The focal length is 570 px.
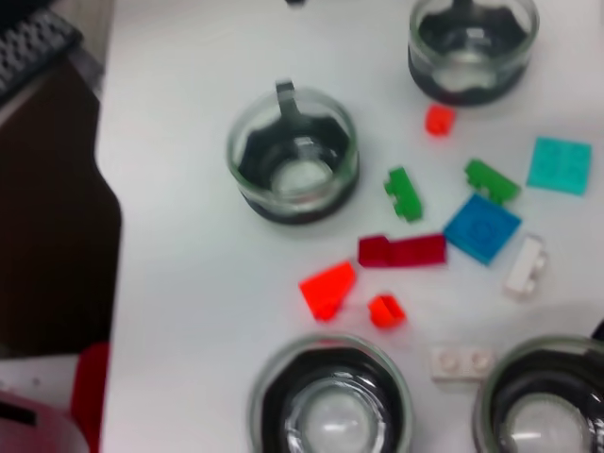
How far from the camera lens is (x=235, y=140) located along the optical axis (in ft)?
1.11

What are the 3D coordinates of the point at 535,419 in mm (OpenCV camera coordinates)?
(112, 93, 283)

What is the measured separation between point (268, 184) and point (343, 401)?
0.14 meters

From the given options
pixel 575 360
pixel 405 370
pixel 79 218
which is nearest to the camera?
pixel 575 360

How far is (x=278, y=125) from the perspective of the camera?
1.166ft

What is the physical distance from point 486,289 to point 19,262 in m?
0.67

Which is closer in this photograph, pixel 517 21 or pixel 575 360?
pixel 575 360

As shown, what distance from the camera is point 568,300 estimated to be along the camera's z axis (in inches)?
12.14

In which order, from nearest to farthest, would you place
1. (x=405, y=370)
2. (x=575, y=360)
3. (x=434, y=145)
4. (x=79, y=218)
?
(x=575, y=360)
(x=405, y=370)
(x=434, y=145)
(x=79, y=218)

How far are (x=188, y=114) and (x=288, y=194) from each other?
137 mm

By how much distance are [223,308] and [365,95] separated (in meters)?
0.17

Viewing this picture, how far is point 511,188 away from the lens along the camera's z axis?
0.33 meters

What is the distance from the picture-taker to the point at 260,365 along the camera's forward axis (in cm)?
31.7

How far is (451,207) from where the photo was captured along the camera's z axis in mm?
344

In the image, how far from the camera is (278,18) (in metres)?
0.44

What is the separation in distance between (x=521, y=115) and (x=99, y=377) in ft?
1.95

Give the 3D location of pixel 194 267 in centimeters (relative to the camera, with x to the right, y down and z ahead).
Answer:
(-6.9, 2.4, 35.0)

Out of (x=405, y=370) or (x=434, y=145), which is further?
(x=434, y=145)

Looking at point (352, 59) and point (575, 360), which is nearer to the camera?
point (575, 360)

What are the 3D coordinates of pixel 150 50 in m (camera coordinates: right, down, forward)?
(-0.121, -0.138, 0.444)

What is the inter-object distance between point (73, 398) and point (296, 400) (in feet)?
1.75

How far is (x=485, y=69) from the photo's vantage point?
1.107 ft

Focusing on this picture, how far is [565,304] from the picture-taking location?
0.31 meters
